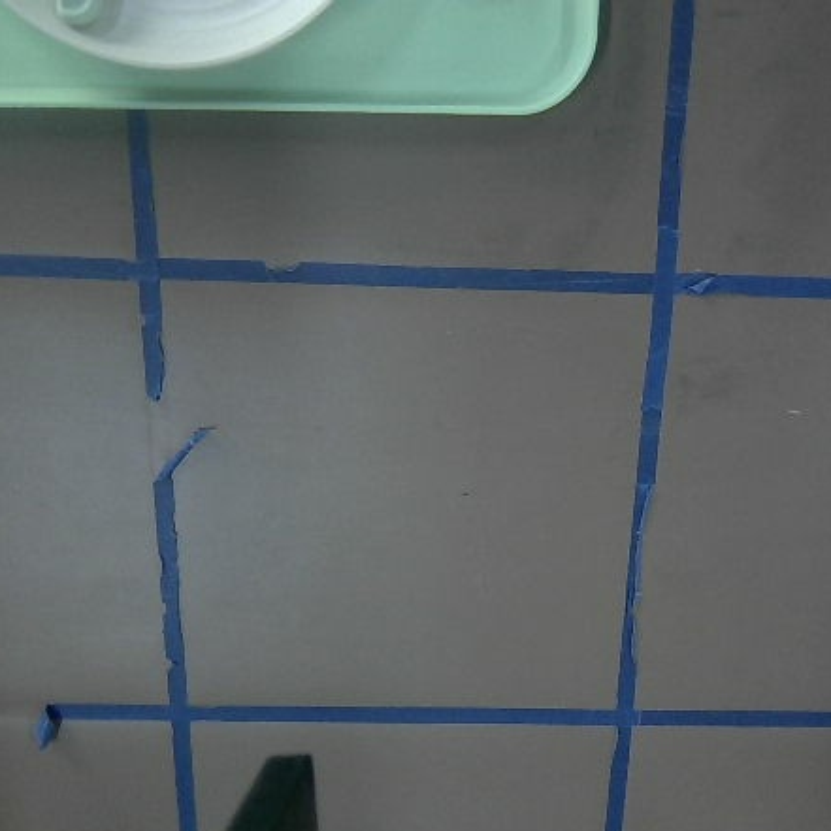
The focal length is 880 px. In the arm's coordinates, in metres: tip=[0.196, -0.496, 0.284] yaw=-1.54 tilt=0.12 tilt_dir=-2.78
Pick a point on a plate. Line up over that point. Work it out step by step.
Plate: pixel (136, 32)
Where the gripper would land: (515, 448)
Offset right in the picture: about -0.159 m
Offset up in the picture: about 0.193 m
Picture right, in the arm's axes = (cos(yaw), sin(yaw)) = (cos(-1.54), sin(-1.54)) = (0.031, -1.000)
Picture up, in the arm's axes = (-sin(yaw), cos(yaw)) = (1.000, 0.031)
Move = offset right * picture right + offset up * picture up = -0.159 * (0.031, -1.000) + 0.193 * (1.000, 0.031) = (0.188, 0.165) m
Goal = tip + move = (0.196, -0.496) + (0.188, 0.165) = (0.384, -0.331) m
Length of the move = sqrt(0.188^2 + 0.165^2) = 0.250 m
Lined up before moving (within 0.02 m)? 0.250 >= 0.02, so no
